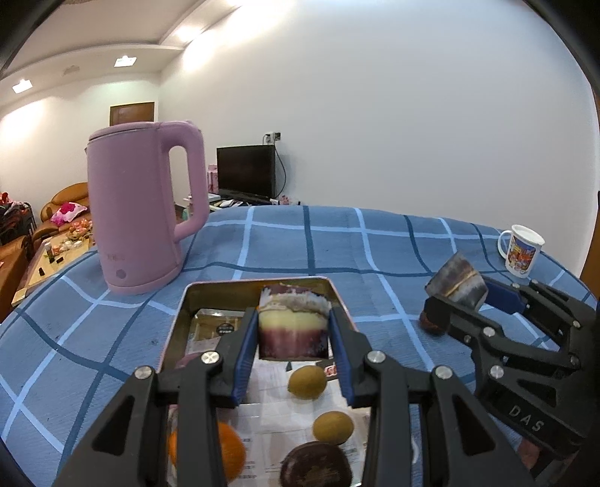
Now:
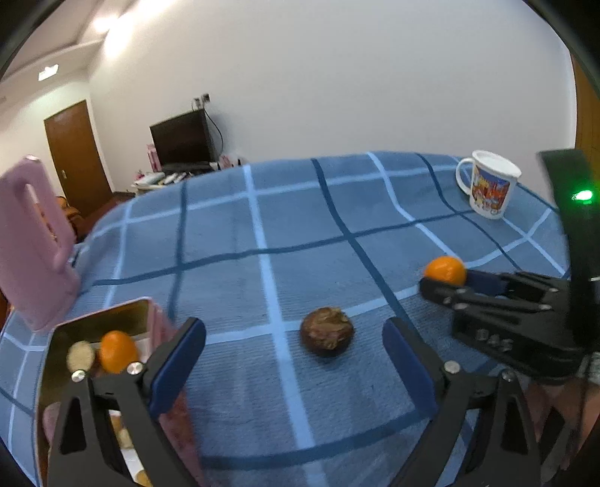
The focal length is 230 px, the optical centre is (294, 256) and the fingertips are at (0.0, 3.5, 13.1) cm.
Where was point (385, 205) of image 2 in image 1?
[451, 257]
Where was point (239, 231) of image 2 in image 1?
[355, 255]
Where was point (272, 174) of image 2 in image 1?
[375, 219]
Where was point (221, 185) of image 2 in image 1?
[339, 218]
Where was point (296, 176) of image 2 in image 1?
[393, 225]
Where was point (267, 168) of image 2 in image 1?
[371, 214]
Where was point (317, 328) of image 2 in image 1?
[427, 320]
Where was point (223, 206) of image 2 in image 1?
[341, 234]
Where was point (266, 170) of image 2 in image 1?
[371, 216]
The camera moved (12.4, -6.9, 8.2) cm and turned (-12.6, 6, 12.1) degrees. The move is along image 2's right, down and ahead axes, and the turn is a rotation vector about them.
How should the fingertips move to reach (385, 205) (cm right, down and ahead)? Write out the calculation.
In image 1: (451, 257)
Lens distortion: too large to triangulate
Depth ≈ 32.1 cm
Right of the camera ≈ 13.8 cm
Down from the camera ≈ -7.7 cm
From the fingertips = (right, down, depth) - fingertips = (13.8, -7.7, 32.1) - (0.0, 3.5, 13.1) = (13.8, -11.2, 19.0) cm
Between the fingers? no
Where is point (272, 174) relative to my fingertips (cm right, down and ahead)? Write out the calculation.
In image 1: (375, 219)
Lens distortion: too large to triangulate
Depth ≈ 32.7 cm
Right of the camera ≈ -3.3 cm
Down from the camera ≈ -12.3 cm
From the fingertips = (right, down, depth) - fingertips = (-3.3, -12.3, 32.7) - (0.0, 3.5, 13.1) = (-3.3, -15.8, 19.6) cm
Between the fingers? no
